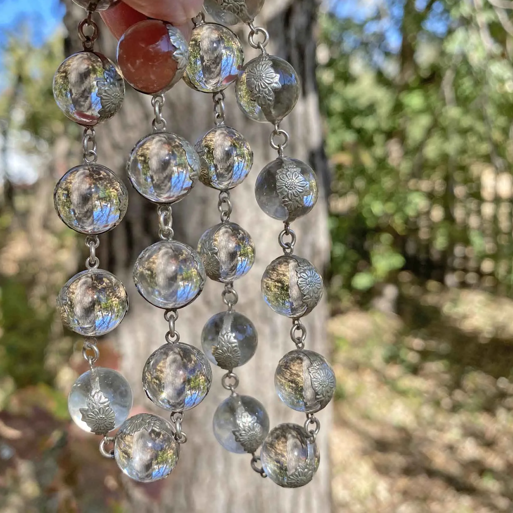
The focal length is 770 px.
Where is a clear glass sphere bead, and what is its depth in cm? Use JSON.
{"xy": [88, 88], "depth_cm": 16.2}
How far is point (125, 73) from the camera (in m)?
0.16
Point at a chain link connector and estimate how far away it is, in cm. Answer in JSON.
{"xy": [158, 112], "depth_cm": 16.7}
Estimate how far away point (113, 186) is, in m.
0.17
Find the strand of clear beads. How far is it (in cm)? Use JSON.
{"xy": [285, 207], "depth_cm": 17.8}
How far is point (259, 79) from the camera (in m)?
0.18
